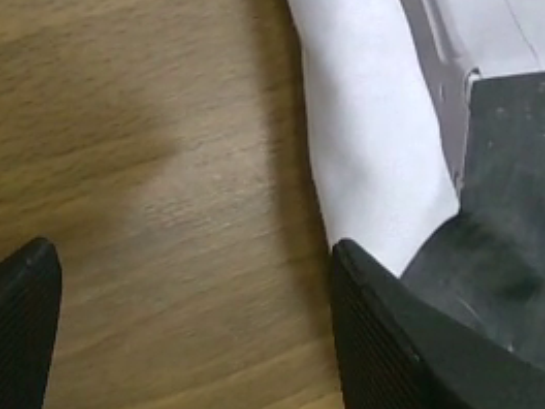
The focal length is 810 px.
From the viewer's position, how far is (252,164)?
0.19 m

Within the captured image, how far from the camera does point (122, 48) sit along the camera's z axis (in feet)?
0.56

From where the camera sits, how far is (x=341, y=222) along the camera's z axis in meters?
0.19

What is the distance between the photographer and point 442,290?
0.647 ft

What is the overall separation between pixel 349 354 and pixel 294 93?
0.259ft

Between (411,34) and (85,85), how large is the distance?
0.07 m

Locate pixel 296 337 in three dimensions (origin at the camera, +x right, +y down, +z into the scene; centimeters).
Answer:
(0.6, 3.4, 21.4)

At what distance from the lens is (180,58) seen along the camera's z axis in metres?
0.18

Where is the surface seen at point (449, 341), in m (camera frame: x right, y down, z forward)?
(0.021, 0.016, 0.097)

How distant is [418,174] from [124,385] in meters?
0.09

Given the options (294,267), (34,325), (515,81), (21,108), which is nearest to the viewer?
(34,325)

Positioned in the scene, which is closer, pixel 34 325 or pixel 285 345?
pixel 34 325

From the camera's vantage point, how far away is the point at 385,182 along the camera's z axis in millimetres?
183

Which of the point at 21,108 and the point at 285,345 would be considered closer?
the point at 21,108

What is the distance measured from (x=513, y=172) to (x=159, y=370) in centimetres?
9.7

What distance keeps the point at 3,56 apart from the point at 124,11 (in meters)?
0.03

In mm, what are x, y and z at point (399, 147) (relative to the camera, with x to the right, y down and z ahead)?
(28, -13, 181)

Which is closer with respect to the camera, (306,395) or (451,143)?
(451,143)

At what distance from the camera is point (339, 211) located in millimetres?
189

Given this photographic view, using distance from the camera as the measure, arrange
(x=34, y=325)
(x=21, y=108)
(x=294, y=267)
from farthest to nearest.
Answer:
1. (x=294, y=267)
2. (x=21, y=108)
3. (x=34, y=325)

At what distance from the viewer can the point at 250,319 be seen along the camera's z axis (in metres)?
0.21

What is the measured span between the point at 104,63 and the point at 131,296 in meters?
0.06

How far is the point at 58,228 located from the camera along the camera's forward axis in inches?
6.92
